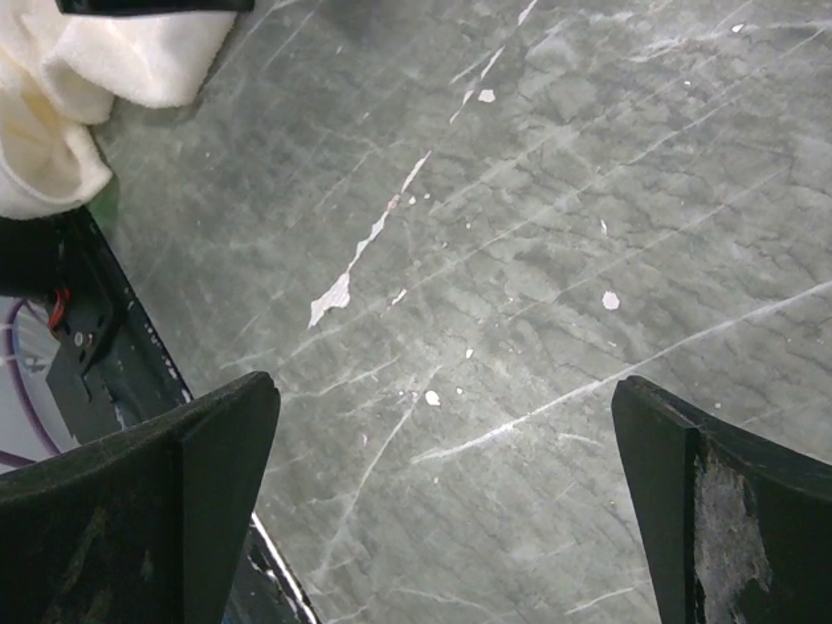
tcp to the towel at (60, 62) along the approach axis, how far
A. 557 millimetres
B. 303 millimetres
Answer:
B
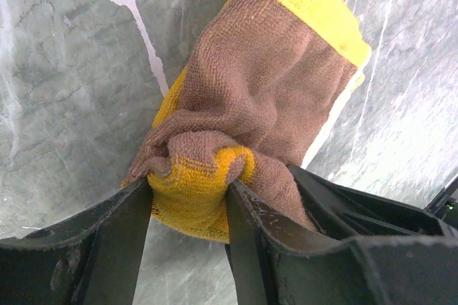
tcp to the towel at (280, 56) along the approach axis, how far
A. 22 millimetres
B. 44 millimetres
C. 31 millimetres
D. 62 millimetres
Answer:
B
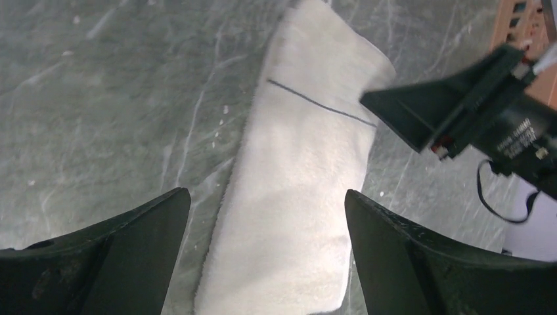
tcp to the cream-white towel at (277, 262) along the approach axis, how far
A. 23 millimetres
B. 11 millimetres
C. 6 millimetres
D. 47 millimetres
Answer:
A
